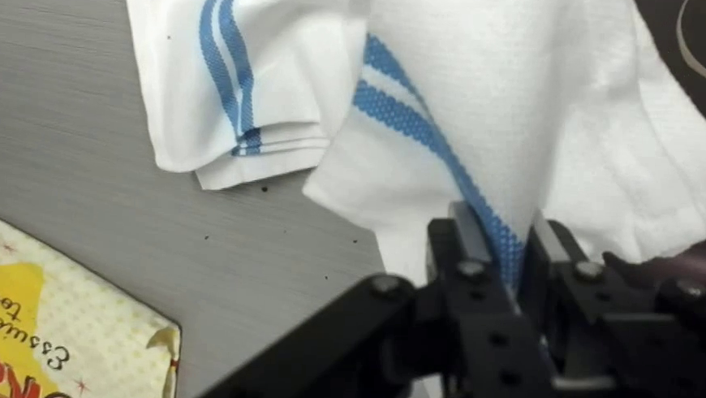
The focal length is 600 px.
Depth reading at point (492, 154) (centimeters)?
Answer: 15.2
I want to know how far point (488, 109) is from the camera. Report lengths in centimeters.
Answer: 14.9
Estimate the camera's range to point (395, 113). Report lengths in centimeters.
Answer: 17.0
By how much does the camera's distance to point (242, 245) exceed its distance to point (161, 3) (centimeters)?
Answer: 9.1
